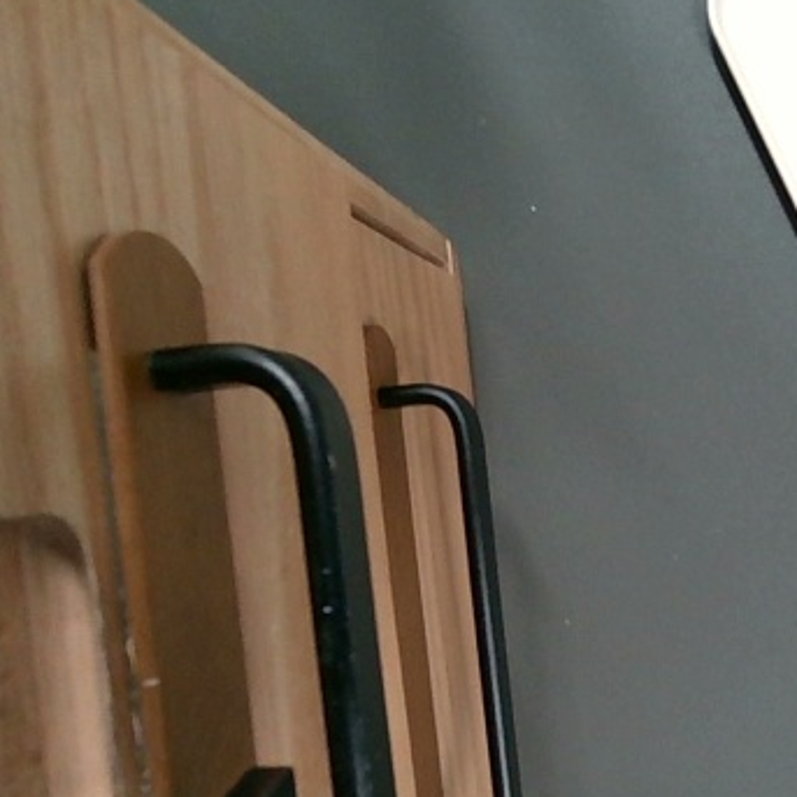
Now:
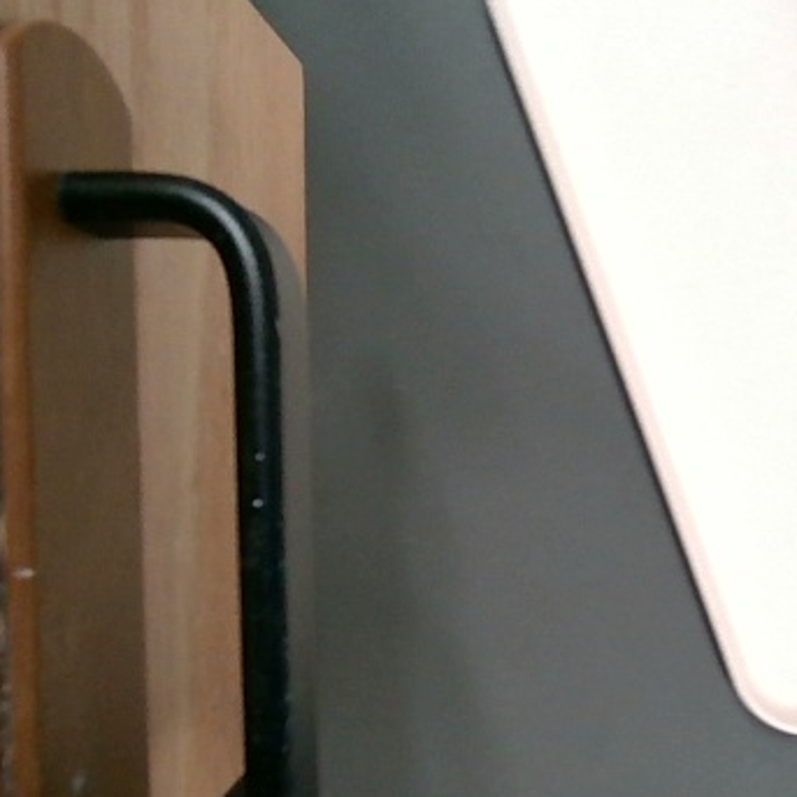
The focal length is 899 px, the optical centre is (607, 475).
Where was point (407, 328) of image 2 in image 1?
[659, 356]
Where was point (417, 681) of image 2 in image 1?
[693, 691]
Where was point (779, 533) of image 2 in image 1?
out of view
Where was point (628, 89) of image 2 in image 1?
out of view
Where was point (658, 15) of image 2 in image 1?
out of view
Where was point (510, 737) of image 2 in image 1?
[787, 739]
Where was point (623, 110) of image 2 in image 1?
out of view
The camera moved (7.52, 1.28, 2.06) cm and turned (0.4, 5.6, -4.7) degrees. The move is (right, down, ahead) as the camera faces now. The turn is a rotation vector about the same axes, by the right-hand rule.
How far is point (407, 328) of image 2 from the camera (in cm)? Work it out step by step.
Match in image 1: (659, 356)
Lens distortion: small
With the camera's turn undone = (659, 356) rotated by (-0.4, -5.6, 4.7) degrees = (580, 364)
Shift in x = 580 - 407 = 173 px
Pixels from centre = 580 - 607 = -27 px
Depth = (focal length × move right - pixels from centre × move ahead) / shift = (899 × 7.52 - (-27) × 2.06) / 173 = (6760.48 - (-55.62)) / 173 = 6816.1 / 173 = 39.4 cm
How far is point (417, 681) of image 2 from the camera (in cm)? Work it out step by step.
Match in image 1: (693, 691)
Lens distortion: small
With the camera's turn undone = (693, 691) rotated by (-0.4, -5.6, 4.7) degrees = (587, 700)
Shift in x = 587 - 417 = 170 px
Pixels from centre = 587 - 607 = -20 px
Depth = (focal length × move right - pixels from centre × move ahead) / shift = (899 × 7.52 - (-20) × 2.06) / 170 = (6760.48 - (-41.2)) / 170 = 6801.68 / 170 = 40.0 cm
